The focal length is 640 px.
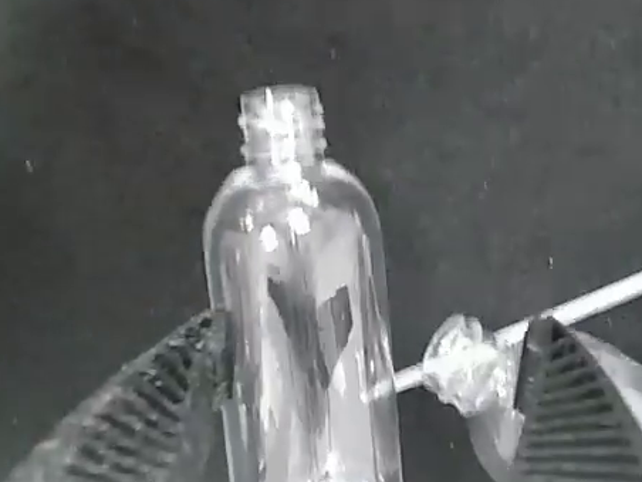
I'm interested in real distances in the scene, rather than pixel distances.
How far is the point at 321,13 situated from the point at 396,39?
0.067 ft

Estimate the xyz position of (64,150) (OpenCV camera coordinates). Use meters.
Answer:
(-0.067, -0.024, 0.168)

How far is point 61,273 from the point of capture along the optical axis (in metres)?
0.172

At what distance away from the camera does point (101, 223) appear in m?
0.171

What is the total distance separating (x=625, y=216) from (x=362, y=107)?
0.077 m

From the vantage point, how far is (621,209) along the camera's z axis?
7.01 inches

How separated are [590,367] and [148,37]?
0.128 meters

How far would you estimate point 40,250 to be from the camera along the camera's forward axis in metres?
0.171

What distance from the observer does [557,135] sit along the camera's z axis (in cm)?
17.4

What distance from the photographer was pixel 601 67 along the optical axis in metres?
0.172

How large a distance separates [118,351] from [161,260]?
0.092 feet

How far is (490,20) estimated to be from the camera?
6.63 inches

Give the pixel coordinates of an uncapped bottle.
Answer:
(303,339)

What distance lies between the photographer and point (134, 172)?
0.169 m

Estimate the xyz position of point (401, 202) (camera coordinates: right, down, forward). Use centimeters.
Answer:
(2.1, -1.0, 17.4)
